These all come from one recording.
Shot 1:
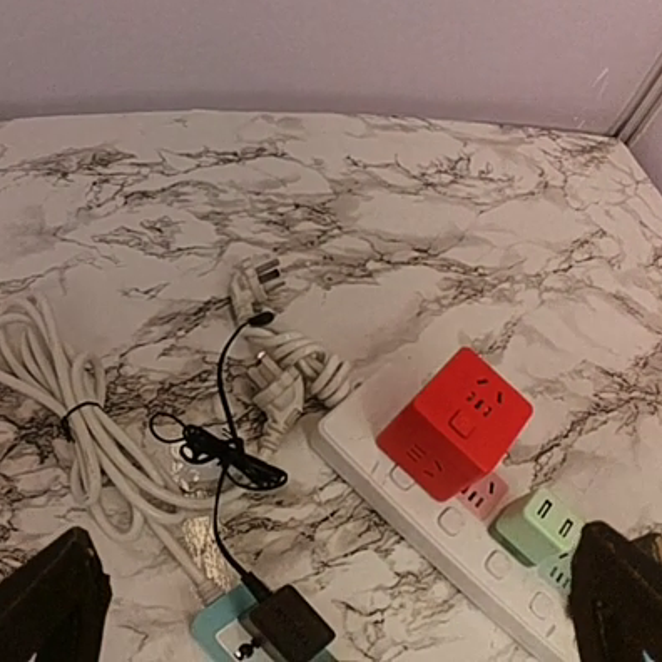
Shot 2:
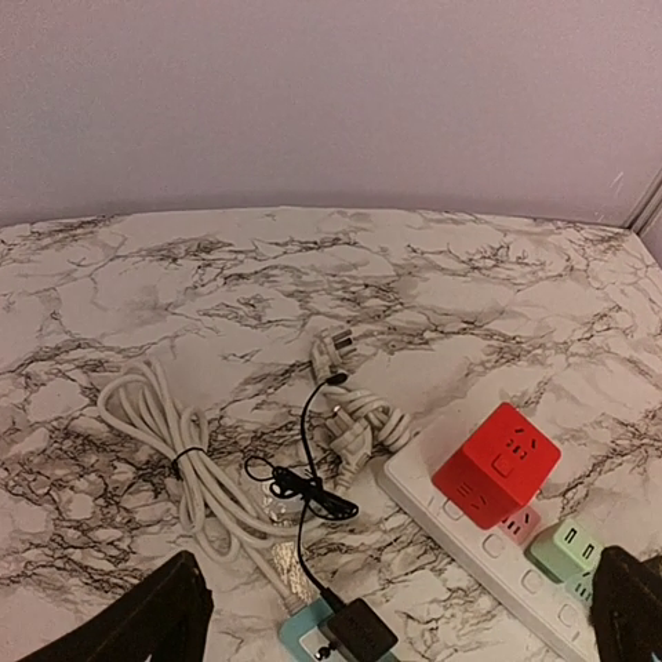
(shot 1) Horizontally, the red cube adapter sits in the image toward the right.
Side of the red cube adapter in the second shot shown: right.
